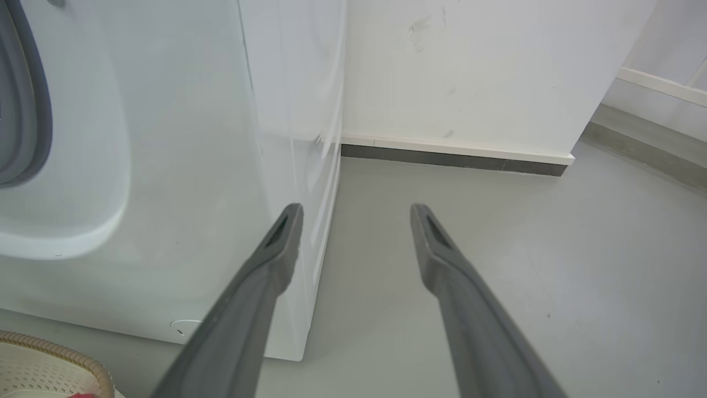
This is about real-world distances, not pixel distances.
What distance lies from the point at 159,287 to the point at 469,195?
0.711 meters

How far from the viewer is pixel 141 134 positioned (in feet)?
0.499

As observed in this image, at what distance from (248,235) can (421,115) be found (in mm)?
664

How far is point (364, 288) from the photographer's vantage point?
1.725ft

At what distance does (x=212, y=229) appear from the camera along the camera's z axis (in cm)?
20.5

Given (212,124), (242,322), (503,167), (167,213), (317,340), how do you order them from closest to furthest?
(242,322) → (212,124) → (167,213) → (317,340) → (503,167)

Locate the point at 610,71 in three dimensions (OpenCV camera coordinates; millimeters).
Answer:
(629, -306, 627)

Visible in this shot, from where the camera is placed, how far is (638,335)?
466 millimetres

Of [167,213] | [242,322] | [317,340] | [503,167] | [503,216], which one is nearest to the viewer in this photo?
[242,322]

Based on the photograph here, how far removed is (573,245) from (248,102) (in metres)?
0.774

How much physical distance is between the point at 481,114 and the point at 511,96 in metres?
0.081

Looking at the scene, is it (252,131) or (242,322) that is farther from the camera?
(252,131)

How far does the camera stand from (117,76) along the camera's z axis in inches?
5.12

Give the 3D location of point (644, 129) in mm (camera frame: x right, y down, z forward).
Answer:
(1147, -267, 1001)

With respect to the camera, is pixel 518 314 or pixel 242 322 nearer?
pixel 242 322

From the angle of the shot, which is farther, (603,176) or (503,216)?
(603,176)

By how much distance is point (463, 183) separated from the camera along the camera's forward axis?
0.783 metres

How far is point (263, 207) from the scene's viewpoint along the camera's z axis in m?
0.185

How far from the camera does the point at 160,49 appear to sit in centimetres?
12.1

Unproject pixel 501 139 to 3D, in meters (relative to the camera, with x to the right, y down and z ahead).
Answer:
(0.428, -0.166, 0.766)

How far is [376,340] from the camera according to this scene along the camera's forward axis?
45.3 centimetres

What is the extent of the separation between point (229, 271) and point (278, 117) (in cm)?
14.9

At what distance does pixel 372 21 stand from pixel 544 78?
17.57 inches
